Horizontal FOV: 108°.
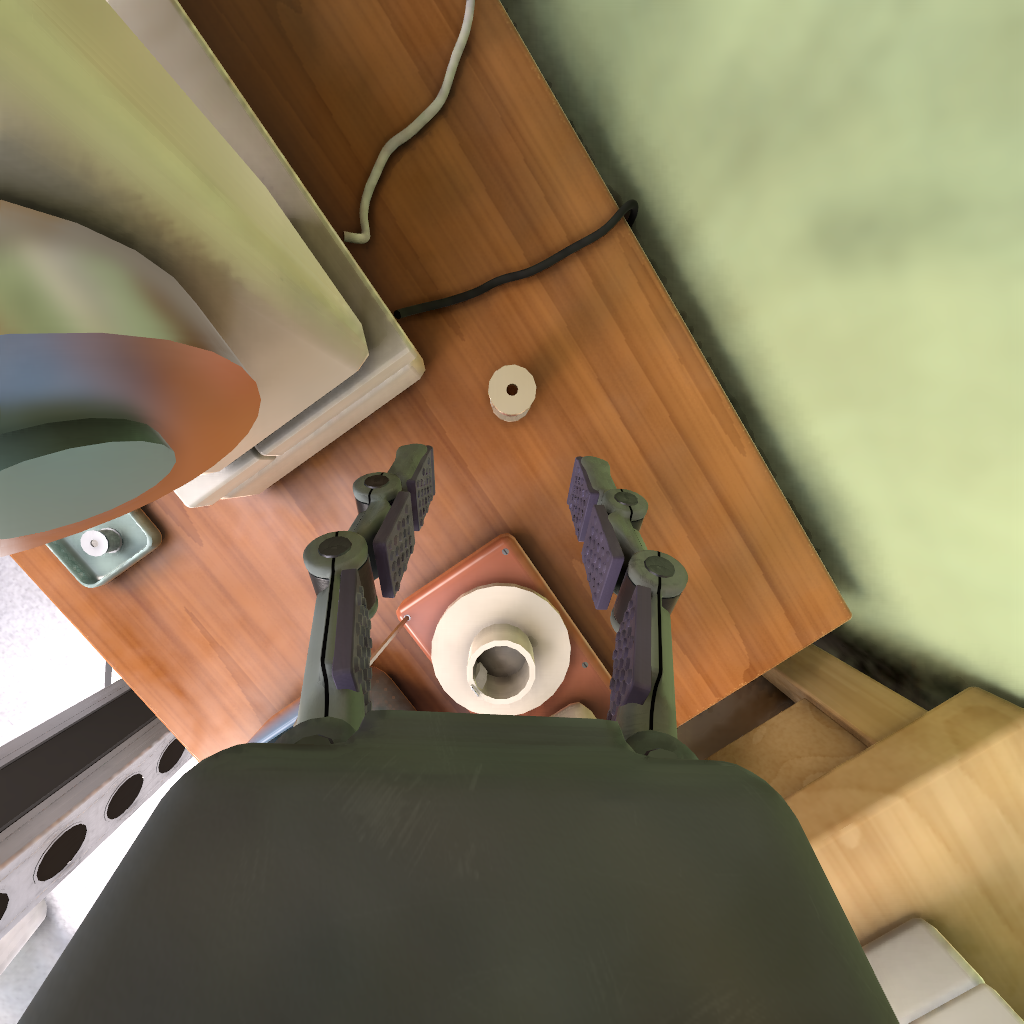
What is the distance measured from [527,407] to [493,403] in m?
0.023

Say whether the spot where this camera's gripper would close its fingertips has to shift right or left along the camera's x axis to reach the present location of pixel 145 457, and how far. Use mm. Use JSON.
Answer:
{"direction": "left", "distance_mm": 87}

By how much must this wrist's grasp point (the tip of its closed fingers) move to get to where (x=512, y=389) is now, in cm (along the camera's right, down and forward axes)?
(0.4, -7.7, 10.9)

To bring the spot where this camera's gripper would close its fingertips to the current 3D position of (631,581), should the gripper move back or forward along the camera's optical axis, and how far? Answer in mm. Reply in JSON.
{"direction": "back", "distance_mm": 43}

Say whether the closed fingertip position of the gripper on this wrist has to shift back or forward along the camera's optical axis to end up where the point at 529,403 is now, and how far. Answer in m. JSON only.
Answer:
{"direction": "forward", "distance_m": 0.105}

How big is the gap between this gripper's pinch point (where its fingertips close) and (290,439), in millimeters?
162

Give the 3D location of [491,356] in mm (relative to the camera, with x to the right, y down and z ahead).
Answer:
(-16, -120, 284)

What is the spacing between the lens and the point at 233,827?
0.124ft

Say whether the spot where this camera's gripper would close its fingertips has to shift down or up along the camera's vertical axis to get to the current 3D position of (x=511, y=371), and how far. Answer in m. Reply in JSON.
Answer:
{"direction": "up", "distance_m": 0.086}

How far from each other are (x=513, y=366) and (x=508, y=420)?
0.051 meters

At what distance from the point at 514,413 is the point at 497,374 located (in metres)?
0.027

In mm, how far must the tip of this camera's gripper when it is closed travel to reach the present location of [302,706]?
90

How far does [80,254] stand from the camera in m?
0.067

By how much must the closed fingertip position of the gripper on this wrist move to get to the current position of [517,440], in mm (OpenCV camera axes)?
(8, -51, 154)

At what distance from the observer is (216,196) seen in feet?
0.313

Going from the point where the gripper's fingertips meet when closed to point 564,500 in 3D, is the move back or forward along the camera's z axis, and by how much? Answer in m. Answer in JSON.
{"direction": "forward", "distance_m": 0.161}

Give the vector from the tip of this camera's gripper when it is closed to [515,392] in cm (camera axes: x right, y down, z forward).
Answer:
(0.6, -7.5, 10.9)

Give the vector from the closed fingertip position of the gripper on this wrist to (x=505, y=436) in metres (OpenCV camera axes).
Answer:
(-0.001, -0.054, 0.153)

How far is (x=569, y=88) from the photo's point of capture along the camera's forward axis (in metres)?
0.277

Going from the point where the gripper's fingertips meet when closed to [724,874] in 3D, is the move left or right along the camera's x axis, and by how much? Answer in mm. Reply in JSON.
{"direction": "right", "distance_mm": 26}
